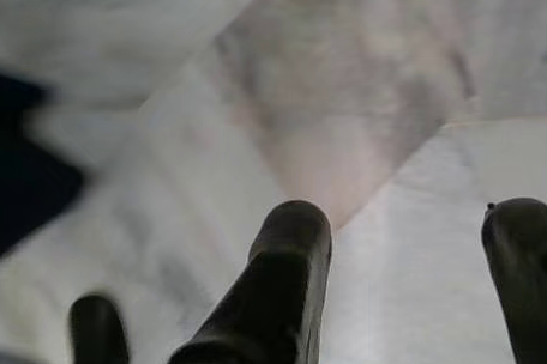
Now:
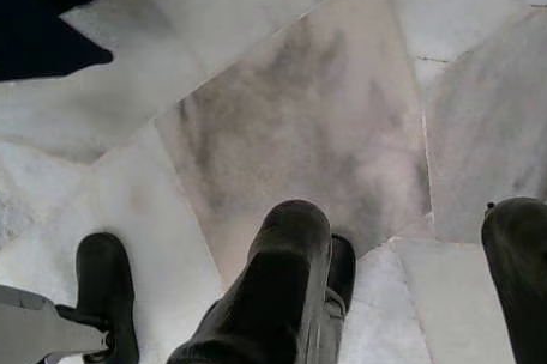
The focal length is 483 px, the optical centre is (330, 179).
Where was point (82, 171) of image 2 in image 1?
[128, 119]
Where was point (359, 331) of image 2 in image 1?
[430, 220]
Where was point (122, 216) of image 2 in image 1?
[177, 154]
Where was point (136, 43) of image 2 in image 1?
out of view
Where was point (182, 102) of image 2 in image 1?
[219, 36]
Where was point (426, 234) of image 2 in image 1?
[476, 116]
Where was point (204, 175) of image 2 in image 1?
[253, 100]
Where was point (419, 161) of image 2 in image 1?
[454, 52]
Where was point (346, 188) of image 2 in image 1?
[391, 89]
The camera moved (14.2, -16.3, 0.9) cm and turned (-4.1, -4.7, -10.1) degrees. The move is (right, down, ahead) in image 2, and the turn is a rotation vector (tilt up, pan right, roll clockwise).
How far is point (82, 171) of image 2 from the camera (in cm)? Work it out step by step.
Same point in image 1: (128, 119)
Lens distortion: small
Corrected for the turn = (128, 119) rotated by (4.1, 4.7, 10.1) degrees = (187, 55)
Disparity in y = 55 - 171 = -116 px
Pixels from centre = 55 - 179 = -124 px
Depth = (focal length · move down - pixels from centre · move ahead) / disparity = (483 · (-16.3) - (-124) · 0.9) / (-116) = (-7872.9 - (-111.6)) / (-116) = -7761.3 / (-116) = 66.9 cm
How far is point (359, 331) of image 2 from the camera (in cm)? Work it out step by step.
Same point in image 1: (430, 220)
Lens distortion: small
Corrected for the turn = (430, 220) rotated by (4.1, 4.7, 10.1) degrees = (465, 207)
Disparity in y = 207 - 331 = -124 px
Pixels from centre = 207 - 179 = 28 px
Depth = (focal length · move down - pixels from centre · move ahead) / disparity = (483 · (-16.3) - 28 · 0.9) / (-124) = (-7872.9 - 25.2) / (-124) = -7898.1 / (-124) = 63.7 cm
